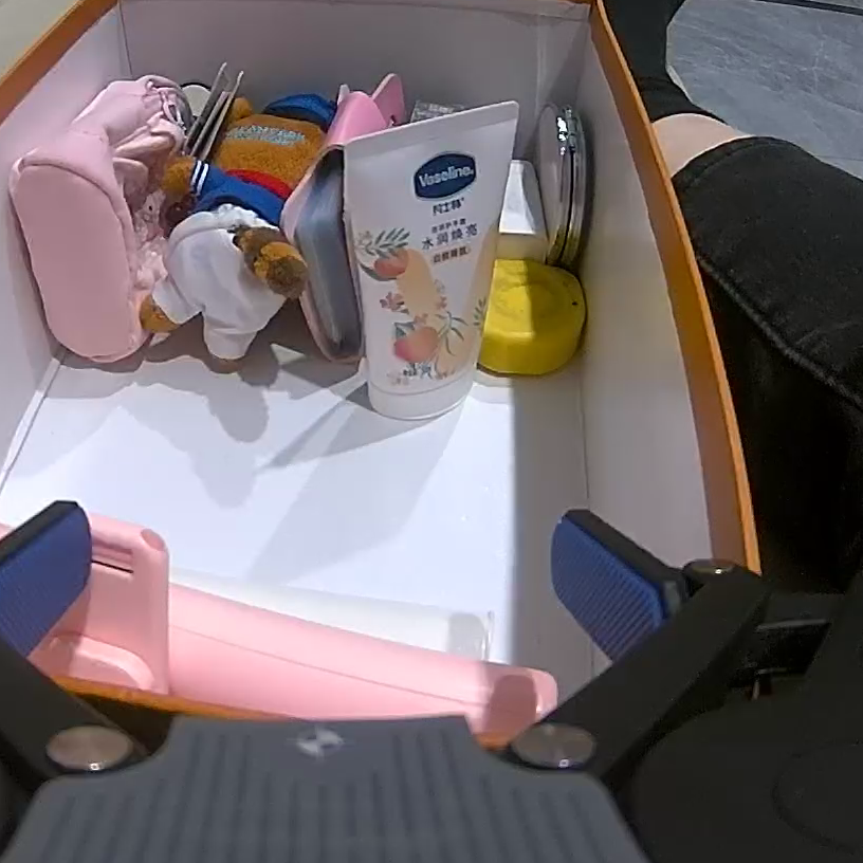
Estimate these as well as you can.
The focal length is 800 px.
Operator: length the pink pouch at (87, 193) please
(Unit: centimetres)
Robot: I'd guess 10.9 cm.
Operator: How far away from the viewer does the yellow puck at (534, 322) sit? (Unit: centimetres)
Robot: I'd estimate 31.2 cm.
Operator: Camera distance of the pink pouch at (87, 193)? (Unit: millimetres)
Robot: Maybe 277 mm.
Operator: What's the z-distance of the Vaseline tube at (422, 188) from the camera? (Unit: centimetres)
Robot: Approximately 25.4 cm.
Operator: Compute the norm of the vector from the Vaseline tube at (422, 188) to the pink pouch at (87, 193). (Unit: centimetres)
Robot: About 11.9 cm apart.
